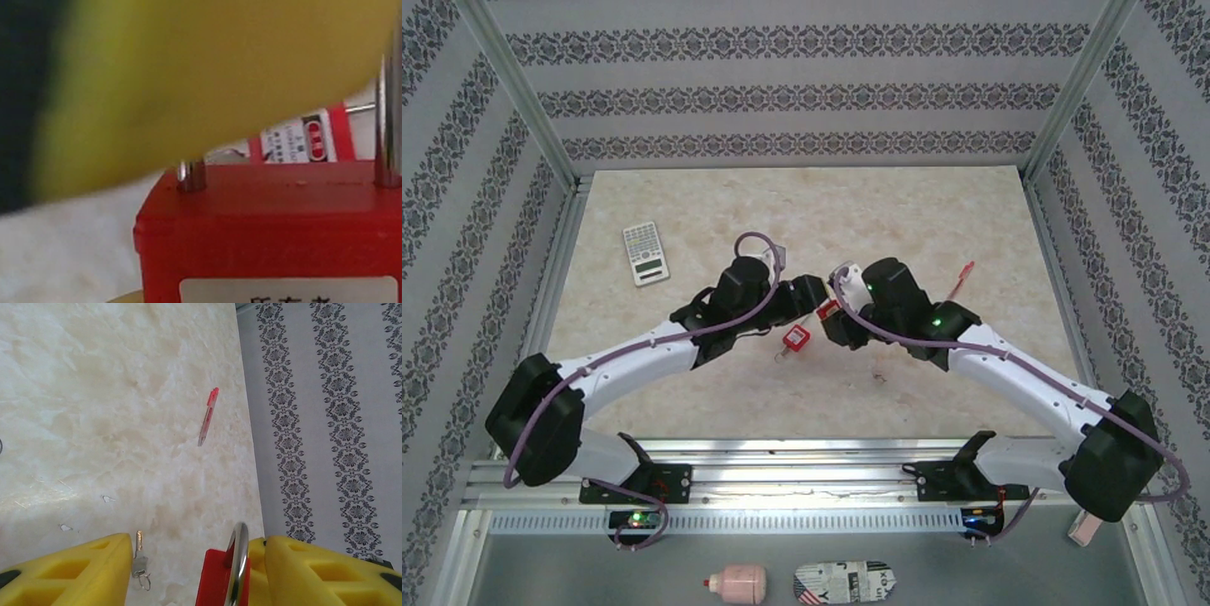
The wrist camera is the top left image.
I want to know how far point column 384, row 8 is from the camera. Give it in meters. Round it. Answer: In this image, the depth of point column 384, row 8 is roughly 0.06 meters.
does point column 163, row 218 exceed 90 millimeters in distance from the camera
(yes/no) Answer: No
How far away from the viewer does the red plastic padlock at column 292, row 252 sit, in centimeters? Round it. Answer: The range from the camera to the red plastic padlock at column 292, row 252 is 7 centimeters.
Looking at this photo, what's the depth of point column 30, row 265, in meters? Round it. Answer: Looking through the camera, point column 30, row 265 is about 0.30 meters away.
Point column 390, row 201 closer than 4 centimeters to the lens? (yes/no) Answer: No
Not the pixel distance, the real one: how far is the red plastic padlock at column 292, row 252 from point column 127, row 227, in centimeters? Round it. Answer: distance from the red plastic padlock at column 292, row 252 to point column 127, row 227 is roughly 23 centimeters
